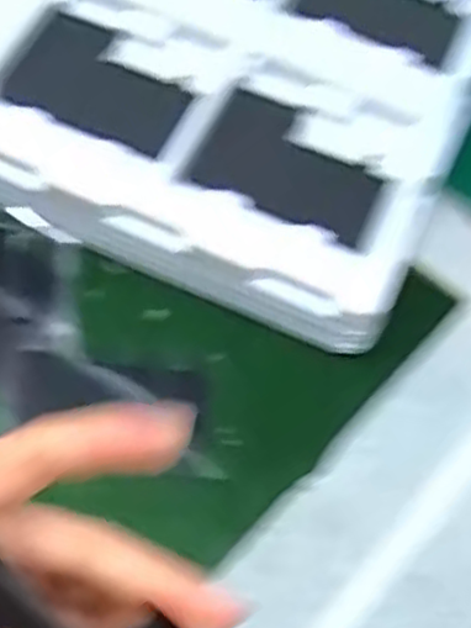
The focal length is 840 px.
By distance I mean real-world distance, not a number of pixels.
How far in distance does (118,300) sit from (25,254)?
0.05 metres

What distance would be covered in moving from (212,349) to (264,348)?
24 mm

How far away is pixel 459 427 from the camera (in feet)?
1.22

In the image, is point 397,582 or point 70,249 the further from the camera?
point 70,249

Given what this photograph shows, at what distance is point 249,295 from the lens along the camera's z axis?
1.216 feet

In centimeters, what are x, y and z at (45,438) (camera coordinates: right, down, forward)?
(-4.9, 3.2, 21.0)

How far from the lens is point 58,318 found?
1.195ft

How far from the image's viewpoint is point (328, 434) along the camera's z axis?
35.9cm

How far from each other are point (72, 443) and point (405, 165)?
0.26 metres

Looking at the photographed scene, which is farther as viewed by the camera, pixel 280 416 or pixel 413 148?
pixel 413 148

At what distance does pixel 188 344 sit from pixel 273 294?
0.04 m

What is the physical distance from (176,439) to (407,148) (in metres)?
0.26

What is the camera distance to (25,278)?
0.37 meters

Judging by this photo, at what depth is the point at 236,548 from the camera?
0.32 m

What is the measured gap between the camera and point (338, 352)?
0.38 meters

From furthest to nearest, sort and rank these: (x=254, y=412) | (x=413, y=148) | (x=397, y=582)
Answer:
(x=413, y=148) → (x=254, y=412) → (x=397, y=582)

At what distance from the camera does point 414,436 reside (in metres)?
0.37

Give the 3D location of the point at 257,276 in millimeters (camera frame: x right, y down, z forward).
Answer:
(8, -14, 364)

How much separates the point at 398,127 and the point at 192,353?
0.15 metres

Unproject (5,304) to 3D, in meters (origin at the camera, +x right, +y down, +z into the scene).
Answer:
(-0.100, -0.004, 0.362)

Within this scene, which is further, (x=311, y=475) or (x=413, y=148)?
(x=413, y=148)

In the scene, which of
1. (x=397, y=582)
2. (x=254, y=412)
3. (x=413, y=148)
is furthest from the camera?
(x=413, y=148)

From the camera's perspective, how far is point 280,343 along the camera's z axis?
0.38 metres
